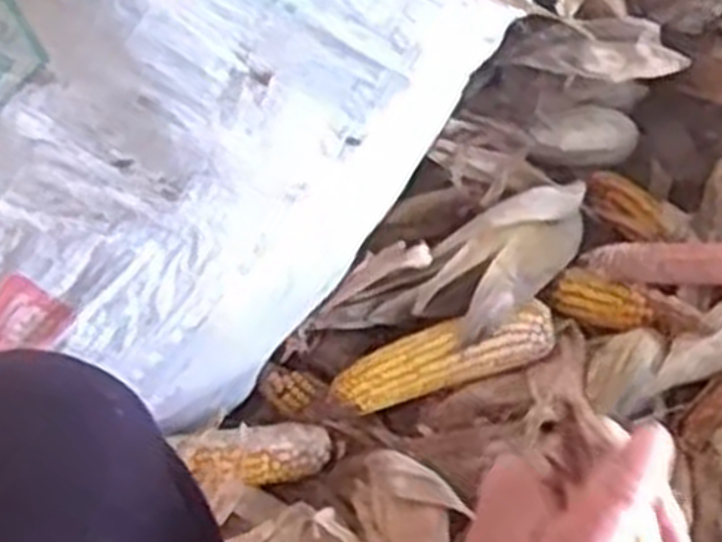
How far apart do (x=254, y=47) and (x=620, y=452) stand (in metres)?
0.520

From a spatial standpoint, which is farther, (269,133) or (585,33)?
(585,33)

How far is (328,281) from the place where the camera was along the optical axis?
2.788ft

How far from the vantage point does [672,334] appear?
890 mm

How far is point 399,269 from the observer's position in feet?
2.890

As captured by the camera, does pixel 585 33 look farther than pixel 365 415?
Yes

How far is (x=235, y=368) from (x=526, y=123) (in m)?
0.338

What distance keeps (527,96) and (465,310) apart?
0.218m

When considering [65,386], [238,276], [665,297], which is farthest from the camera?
[665,297]

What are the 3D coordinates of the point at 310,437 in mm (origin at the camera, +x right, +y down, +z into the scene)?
(-36, 121, 846)

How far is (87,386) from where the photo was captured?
0.449m

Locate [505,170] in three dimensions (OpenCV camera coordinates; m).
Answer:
(0.114, -0.077, 0.943)

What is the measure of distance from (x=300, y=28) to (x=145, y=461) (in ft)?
1.589

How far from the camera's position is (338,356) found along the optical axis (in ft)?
2.963

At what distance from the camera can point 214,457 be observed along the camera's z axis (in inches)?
31.58

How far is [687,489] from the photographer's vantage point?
794mm

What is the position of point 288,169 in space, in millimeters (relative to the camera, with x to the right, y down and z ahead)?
(-50, -69, 824)

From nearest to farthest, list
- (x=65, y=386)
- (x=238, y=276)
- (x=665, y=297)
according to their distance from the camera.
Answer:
(x=65, y=386)
(x=238, y=276)
(x=665, y=297)

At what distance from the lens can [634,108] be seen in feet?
3.518

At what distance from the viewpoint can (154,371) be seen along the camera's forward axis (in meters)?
0.790

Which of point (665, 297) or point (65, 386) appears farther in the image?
point (665, 297)

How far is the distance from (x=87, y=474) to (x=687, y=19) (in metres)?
0.754

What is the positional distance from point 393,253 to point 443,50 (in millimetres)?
157
